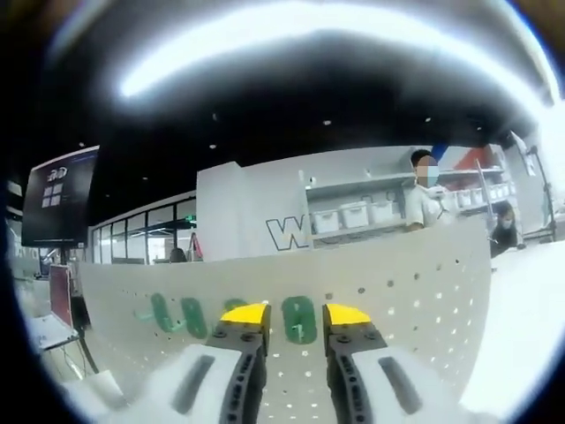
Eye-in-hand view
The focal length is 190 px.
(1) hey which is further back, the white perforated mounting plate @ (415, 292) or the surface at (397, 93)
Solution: The surface at (397, 93).
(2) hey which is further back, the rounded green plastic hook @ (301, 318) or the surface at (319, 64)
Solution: The surface at (319, 64).
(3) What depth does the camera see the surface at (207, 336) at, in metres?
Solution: Approximately 0.140 m.
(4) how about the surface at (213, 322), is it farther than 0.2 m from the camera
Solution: No.
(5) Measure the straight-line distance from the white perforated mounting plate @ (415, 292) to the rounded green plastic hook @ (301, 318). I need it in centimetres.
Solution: Approximately 10.1 cm.
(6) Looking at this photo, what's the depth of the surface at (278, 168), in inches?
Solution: Approximately 113.0 in.
